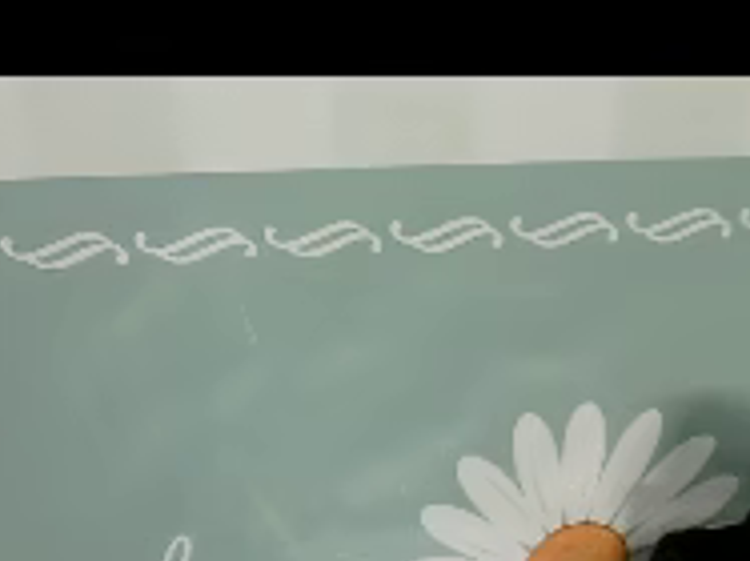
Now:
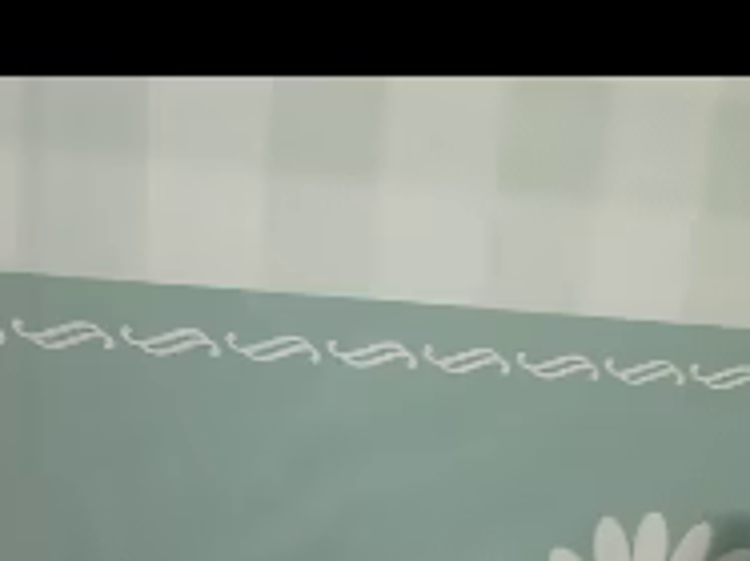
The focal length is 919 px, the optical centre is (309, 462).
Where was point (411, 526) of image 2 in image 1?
[278, 450]
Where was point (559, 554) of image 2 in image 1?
[469, 464]
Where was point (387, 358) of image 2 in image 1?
[216, 248]
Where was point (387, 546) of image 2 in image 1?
[251, 476]
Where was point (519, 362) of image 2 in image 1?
[393, 235]
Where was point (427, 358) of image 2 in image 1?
[269, 242]
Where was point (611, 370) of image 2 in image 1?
[519, 233]
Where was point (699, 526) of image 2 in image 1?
[646, 415]
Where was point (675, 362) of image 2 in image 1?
[605, 214]
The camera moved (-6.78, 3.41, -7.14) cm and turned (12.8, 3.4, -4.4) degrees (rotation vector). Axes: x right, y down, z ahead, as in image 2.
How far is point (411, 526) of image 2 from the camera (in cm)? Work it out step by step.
In image 1: (278, 450)
Lens distortion: small
Corrected for the turn = (278, 450) rotated by (-12.8, -3.4, 4.4) degrees = (215, 654)
Shift in x = 215 − 411 = -196 px
Pixels from centre = 215 − 309 = -94 px
Depth = (focal length × move right − pixels from centre × move ahead) / shift = (919 × (-6.78) − (-94) × (-7.14)) / (-196) = (-6230.82 − 671.16) / (-196) = -6901.98 / (-196) = 35.2 cm
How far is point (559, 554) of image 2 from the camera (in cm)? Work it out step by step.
In image 1: (469, 464)
Lens distortion: small
Corrected for the turn = (469, 464) rotated by (-12.8, -3.4, 4.4) degrees = (408, 682)
Shift in x = 408 − 559 = -151 px
Pixels from centre = 408 − 309 = 99 px
Depth = (focal length × move right − pixels from centre × move ahead) / shift = (919 × (-6.78) − 99 × (-7.14)) / (-151) = (-6230.82 − (-706.86)) / (-151) = -5523.96 / (-151) = 36.6 cm
